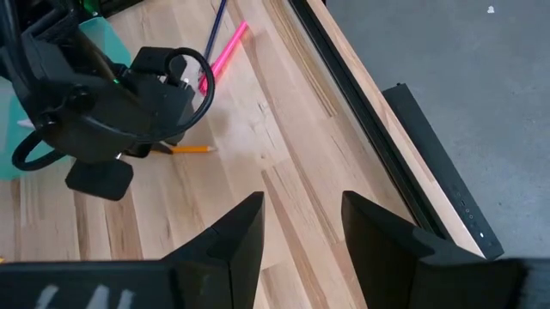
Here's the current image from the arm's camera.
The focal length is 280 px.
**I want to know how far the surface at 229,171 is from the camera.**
14.6 inches

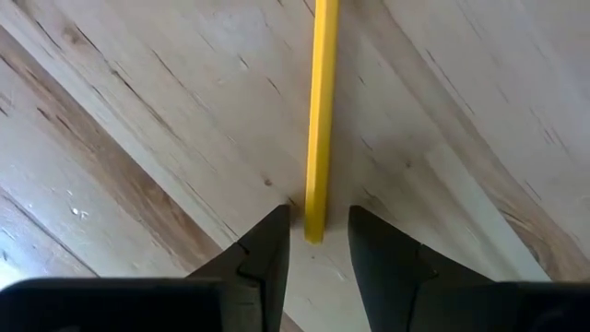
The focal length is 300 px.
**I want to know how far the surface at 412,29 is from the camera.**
3.8 inches

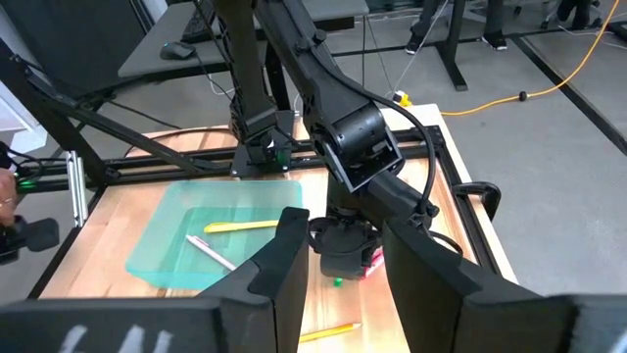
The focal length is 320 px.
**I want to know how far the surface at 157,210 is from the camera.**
22.0 inches

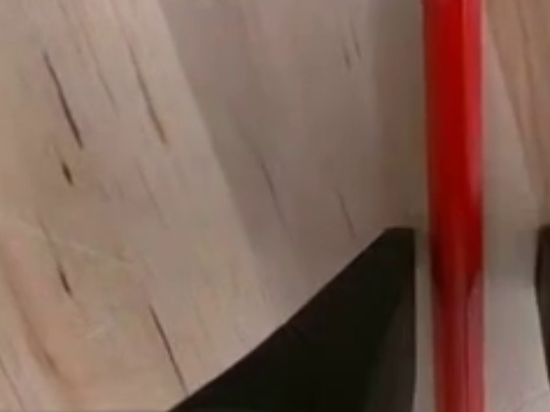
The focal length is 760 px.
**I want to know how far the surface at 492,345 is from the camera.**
4.5 inches

